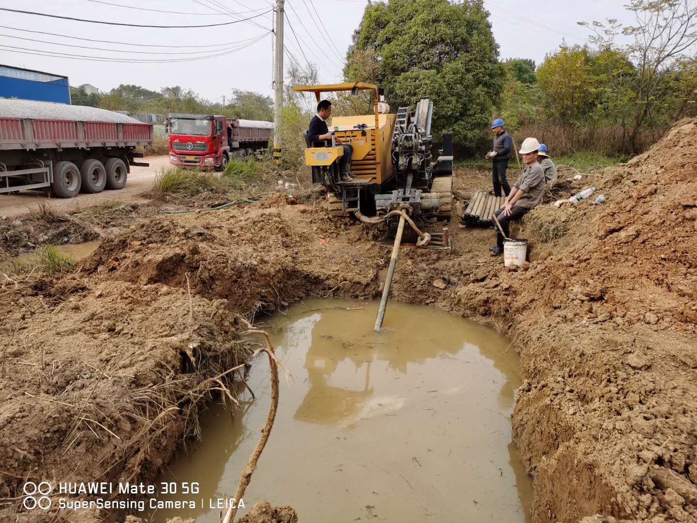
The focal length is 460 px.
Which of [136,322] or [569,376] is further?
[136,322]

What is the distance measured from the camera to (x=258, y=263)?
5871 millimetres

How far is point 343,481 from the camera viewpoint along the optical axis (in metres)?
3.12

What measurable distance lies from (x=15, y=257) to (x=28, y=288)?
3162mm

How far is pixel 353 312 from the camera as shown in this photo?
585cm

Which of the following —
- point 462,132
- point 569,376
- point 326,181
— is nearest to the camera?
point 569,376

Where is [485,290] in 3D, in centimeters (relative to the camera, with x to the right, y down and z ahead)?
(168, 36, 566)

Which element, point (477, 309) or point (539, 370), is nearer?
point (539, 370)

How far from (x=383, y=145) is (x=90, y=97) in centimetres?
3167

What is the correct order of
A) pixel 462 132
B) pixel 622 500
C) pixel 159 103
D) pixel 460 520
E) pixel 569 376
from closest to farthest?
pixel 622 500 < pixel 460 520 < pixel 569 376 < pixel 462 132 < pixel 159 103

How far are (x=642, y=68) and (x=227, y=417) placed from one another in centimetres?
1562

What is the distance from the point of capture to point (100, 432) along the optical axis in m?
2.79

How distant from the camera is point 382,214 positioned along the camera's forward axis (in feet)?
25.9

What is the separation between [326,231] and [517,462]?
5490mm

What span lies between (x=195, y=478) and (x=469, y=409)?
87.5 inches

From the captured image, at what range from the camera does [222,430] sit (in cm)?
366

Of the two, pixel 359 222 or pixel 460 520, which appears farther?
pixel 359 222

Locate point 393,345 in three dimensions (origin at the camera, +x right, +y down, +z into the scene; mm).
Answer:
(484, 907, 4992)

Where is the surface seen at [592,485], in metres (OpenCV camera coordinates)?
(1.24, 1.14, 2.35)

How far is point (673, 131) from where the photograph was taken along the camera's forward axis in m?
6.23

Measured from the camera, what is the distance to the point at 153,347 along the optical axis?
11.7 ft

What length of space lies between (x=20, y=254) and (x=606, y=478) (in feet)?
27.7

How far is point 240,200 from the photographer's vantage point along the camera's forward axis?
10.9 meters
